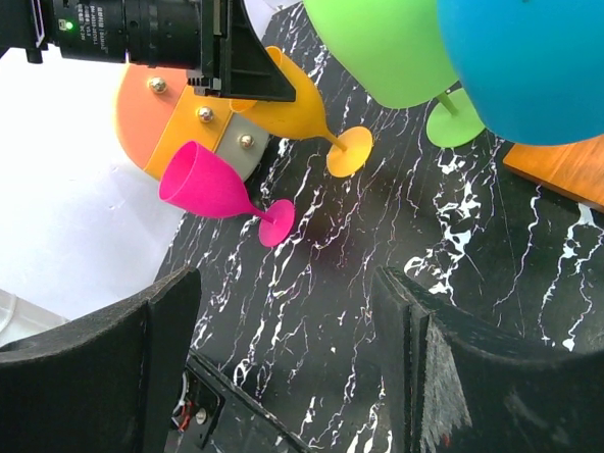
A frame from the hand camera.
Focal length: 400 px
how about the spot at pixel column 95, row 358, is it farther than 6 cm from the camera yep
